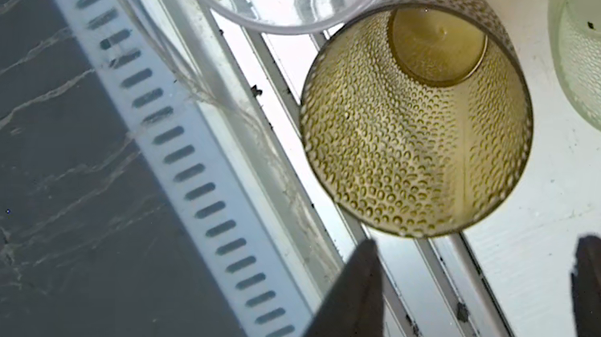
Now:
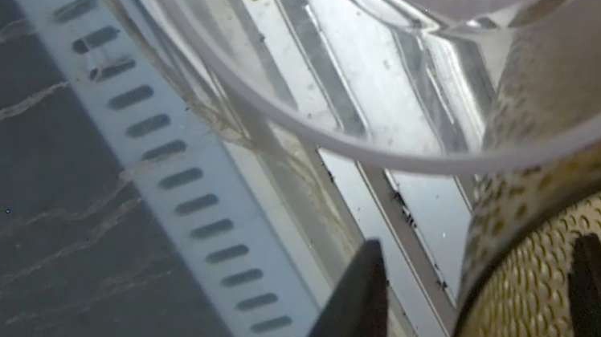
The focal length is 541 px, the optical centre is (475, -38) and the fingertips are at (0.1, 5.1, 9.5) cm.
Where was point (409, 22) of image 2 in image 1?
out of view
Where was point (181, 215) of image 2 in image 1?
[168, 163]
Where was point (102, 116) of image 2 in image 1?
[116, 93]
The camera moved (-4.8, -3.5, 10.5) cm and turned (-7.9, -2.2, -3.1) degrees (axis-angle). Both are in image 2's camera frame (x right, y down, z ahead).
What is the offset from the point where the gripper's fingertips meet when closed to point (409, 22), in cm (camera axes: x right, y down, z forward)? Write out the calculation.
In image 1: out of view, so can't triangulate
Estimated depth ≈ 16.8 cm
Right of the camera ≈ -2.1 cm
Down from the camera ≈ 1.7 cm
Offset = (right, down, depth) - fingertips = (-2.1, 1.7, 16.8) - (0.1, 5.1, 9.5) = (-2.2, -3.4, 7.3) cm
Between the fingers? no
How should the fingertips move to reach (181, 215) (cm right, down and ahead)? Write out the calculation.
In image 1: (168, 163)
Lens distortion: small
Corrected for the turn = (168, 163) rotated by (7.9, 2.2, 3.1) degrees = (198, 64)
Disparity in y = 64 - 215 = -151 px
Pixels from centre = 64 - (-38) = 102 px
Depth = (focal length × move down - pixels from centre × move ahead) / disparity = (541 × (-3.5) - 102 × 10.5) / (-151) = (-1893.5 - 1071) / (-151) = -2964.5 / (-151) = 19.6 cm
Right of the camera ≈ -10.7 cm
Down from the camera ≈ 8.6 cm
Offset = (right, down, depth) - fingertips = (-10.7, 8.6, 19.6) - (0.1, 5.1, 9.5) = (-10.8, 3.5, 10.1) cm
Between the fingers? no
